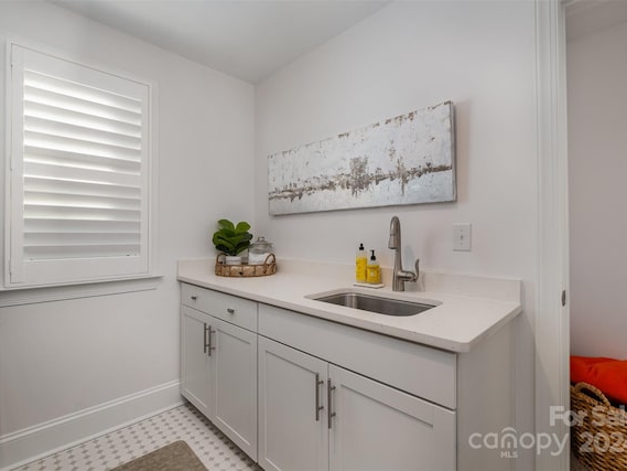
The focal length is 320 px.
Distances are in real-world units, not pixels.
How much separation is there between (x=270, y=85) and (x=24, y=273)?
1.99 metres

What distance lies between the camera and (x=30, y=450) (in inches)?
63.6

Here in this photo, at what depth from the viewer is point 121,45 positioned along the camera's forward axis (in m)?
1.95

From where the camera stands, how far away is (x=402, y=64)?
5.51 ft

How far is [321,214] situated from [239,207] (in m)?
0.78

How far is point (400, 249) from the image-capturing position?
1.57m

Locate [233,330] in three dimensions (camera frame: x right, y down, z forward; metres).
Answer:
(-0.42, 0.49, 1.65)

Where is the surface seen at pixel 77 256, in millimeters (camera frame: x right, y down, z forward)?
(-1318, 116, 1761)

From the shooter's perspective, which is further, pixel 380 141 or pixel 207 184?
pixel 207 184

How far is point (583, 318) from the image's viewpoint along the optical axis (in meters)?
1.81

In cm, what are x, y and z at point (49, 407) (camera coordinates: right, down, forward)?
(-142, 92, 169)

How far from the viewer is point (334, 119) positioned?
2.02m

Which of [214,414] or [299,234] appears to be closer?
[214,414]

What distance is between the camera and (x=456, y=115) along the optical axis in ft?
4.89

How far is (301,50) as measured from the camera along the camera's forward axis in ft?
7.15

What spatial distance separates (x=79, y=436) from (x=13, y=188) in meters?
1.39

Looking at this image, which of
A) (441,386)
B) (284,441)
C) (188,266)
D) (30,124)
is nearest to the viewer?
(441,386)

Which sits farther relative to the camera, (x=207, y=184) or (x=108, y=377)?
(x=207, y=184)

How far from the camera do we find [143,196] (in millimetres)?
2006

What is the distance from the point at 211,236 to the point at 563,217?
6.78 ft

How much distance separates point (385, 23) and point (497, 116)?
86 cm

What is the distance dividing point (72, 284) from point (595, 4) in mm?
2782

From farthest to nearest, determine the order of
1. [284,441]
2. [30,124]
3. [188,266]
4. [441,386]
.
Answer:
[188,266] → [30,124] → [284,441] → [441,386]
